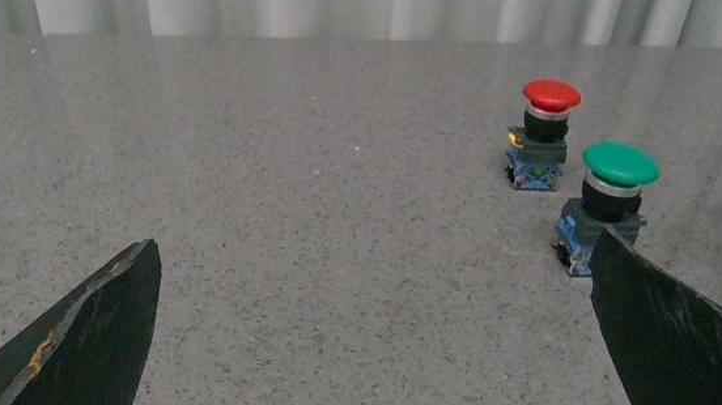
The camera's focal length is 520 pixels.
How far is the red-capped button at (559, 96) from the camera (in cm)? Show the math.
Real span ≈ 3.5 cm
Edge pixels: (526, 96), (580, 96)
Span in the image = 580 − 526 = 54 px
Depth = focal length × real span / span in the image = 520 × 3.5 / 54 = 33.7 cm
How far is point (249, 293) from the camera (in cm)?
29.5
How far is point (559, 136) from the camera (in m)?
0.367
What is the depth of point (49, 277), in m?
0.304
